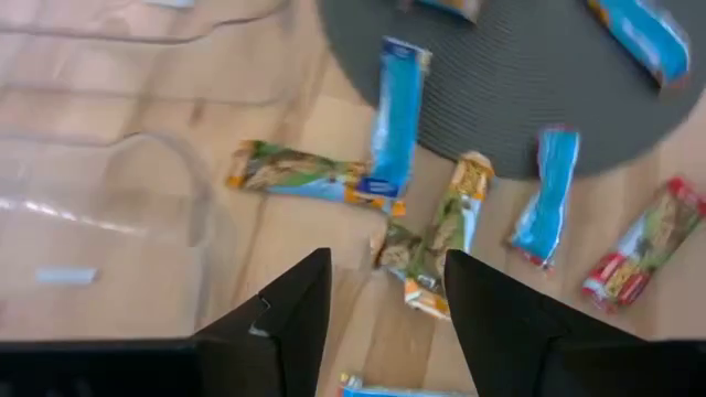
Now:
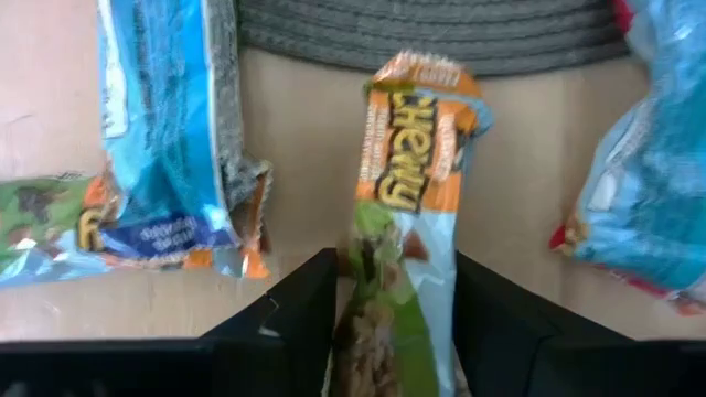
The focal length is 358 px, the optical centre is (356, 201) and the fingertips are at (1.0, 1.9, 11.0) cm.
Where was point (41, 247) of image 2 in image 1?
[328, 178]
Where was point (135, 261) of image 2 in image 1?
[358, 193]
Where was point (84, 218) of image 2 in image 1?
[348, 173]
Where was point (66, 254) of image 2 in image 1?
[336, 182]
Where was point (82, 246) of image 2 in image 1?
[344, 182]
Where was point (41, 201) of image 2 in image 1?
[331, 163]
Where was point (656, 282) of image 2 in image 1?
[537, 256]
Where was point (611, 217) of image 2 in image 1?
[525, 227]
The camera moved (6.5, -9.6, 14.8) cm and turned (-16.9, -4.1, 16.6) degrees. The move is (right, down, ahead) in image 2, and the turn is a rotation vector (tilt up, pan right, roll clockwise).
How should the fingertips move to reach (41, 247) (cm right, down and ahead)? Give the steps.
Same point in image 1: (328, 178)
Lens distortion: small
Without the rotation = (328, 178) rotated by (16.9, 4.1, -16.6) degrees = (331, 74)
Shift in x = 331 - 41 = 290 px
Pixels from centre = 331 - 356 = -25 px
Depth = (focal length · move right - pixels from centre · move ahead) / shift = (358 · 6.5 - (-25) · 14.8) / 290 = (2327 - (-370)) / 290 = 2697 / 290 = 9.3 cm
Right of the camera = (x - centre x) · depth / focal length = (41 - 356) · 9.3 / 358 = -8.2 cm
Down from the camera = (y - centre y) · depth / focal length = (247 - 201) · 9.3 / 358 = 1.2 cm
From the fingertips = (right, down, depth) - fingertips = (-8.2, 1.2, 9.3) - (1.0, 1.9, 11.0) = (-9.2, -0.7, -1.7) cm
Between the fingers? no
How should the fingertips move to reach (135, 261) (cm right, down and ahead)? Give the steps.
Same point in image 1: (358, 193)
Lens distortion: small
Without the rotation = (358, 193) rotated by (16.9, 4.1, -16.6) degrees = (366, 81)
Shift in x = 366 - 135 = 231 px
Pixels from centre = 366 - 356 = 10 px
Depth = (focal length · move right - pixels from centre · move ahead) / shift = (358 · 6.5 - 10 · 14.8) / 231 = (2327 - 148) / 231 = 2179 / 231 = 9.4 cm
Right of the camera = (x - centre x) · depth / focal length = (135 - 356) · 9.4 / 358 = -5.8 cm
Down from the camera = (y - centre y) · depth / focal length = (261 - 201) · 9.4 / 358 = 1.6 cm
From the fingertips = (right, down, depth) - fingertips = (-5.8, 1.6, 9.4) - (1.0, 1.9, 11.0) = (-6.8, -0.3, -1.6) cm
Between the fingers? no
